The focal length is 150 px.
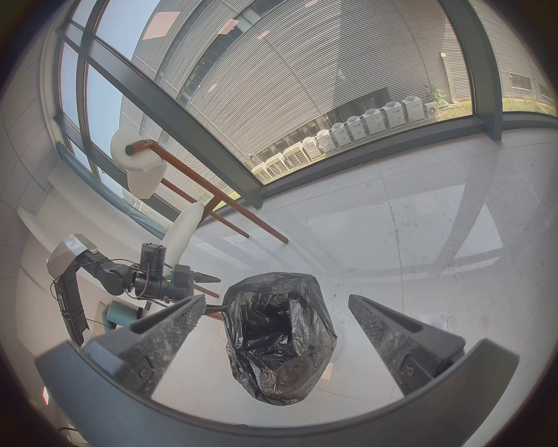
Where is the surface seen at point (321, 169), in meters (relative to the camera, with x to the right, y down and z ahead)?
(0.239, -0.294, 0.770)

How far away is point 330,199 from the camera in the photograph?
2.286ft

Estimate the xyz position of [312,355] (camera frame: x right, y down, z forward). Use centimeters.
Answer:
(5.6, 20.6, 18.6)

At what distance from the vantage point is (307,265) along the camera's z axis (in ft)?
1.923

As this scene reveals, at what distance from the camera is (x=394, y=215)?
1.488ft

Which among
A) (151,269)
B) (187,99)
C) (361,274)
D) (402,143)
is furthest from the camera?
(187,99)

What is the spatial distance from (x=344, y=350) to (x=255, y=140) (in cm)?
103.6

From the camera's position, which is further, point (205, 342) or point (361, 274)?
point (205, 342)

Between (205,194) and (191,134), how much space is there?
0.651 m

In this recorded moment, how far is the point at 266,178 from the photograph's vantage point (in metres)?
1.046

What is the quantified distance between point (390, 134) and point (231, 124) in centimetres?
85.0

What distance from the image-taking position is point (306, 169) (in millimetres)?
854

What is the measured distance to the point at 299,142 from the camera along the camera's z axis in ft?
2.497

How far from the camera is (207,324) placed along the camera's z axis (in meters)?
0.767

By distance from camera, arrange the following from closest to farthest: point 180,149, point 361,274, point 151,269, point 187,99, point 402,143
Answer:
point 151,269, point 361,274, point 402,143, point 187,99, point 180,149

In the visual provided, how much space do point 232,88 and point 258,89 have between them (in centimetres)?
13.4

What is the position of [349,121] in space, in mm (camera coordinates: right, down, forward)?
(348, -492, 594)

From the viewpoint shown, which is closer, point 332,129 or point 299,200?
point 332,129

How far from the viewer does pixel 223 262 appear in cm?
100.4

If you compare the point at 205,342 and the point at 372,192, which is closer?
the point at 372,192

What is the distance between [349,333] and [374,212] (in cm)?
43.0

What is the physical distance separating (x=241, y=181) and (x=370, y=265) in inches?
34.17

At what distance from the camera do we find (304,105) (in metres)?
0.594
